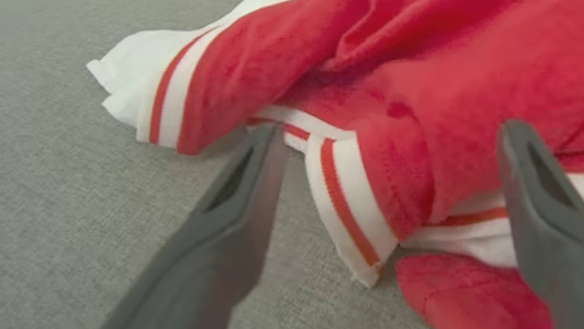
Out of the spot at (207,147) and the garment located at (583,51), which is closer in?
the garment located at (583,51)
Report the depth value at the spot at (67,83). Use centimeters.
32.9 cm
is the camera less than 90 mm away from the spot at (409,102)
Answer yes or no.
no
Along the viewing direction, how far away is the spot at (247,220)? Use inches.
3.7 in
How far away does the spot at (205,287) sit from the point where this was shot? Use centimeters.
8.2 cm
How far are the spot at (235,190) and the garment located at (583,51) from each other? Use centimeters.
8.9 cm
